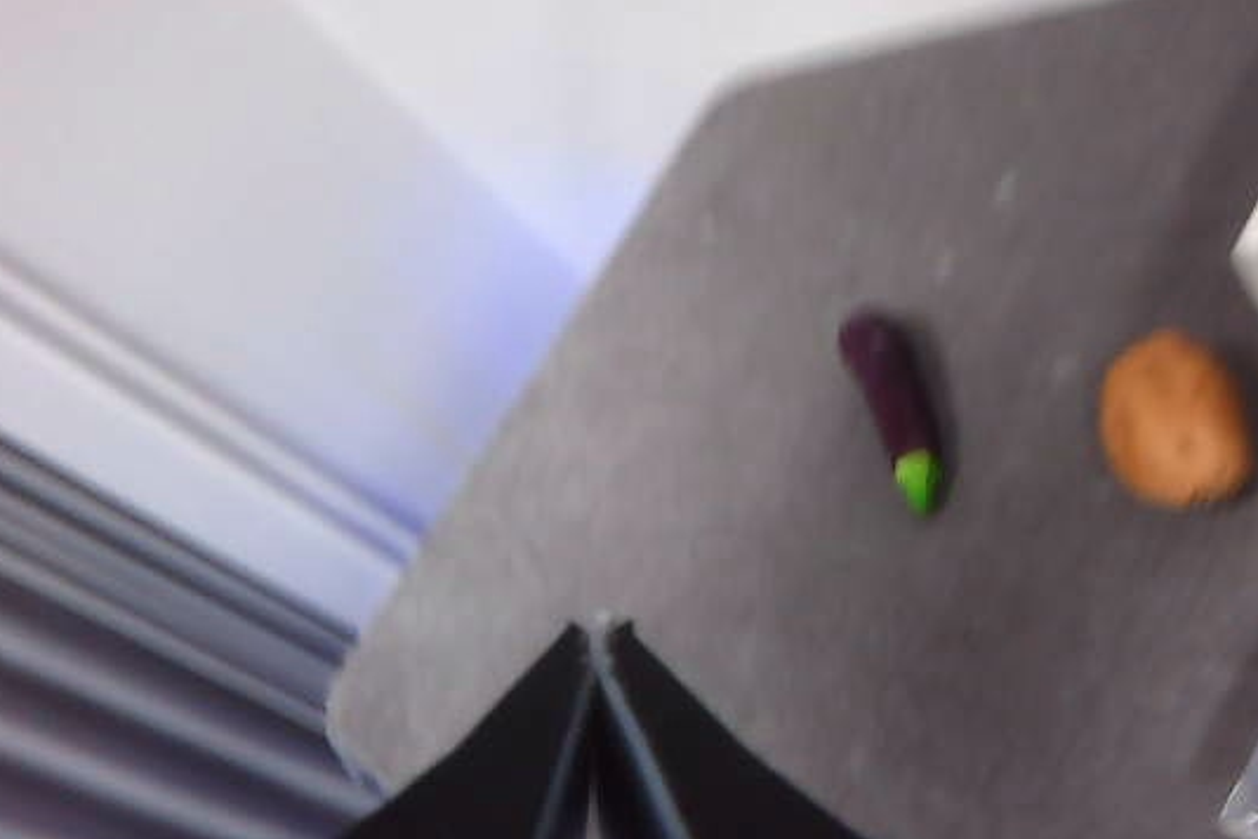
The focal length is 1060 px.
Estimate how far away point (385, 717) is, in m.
0.876
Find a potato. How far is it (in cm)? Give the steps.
Location: (1176, 439)
Opposite edges: (1152, 332), (1190, 504)
Apparent span = sqrt((1190 - 1152)**2 + (504 - 332)**2) = 176 px
True span ~ 9.1 cm
Distance from the camera = focal length * true span / apparent span = 1060 * 9.1 / 176 = 54.8 cm
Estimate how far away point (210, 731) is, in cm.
139.3
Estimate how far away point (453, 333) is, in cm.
146.0
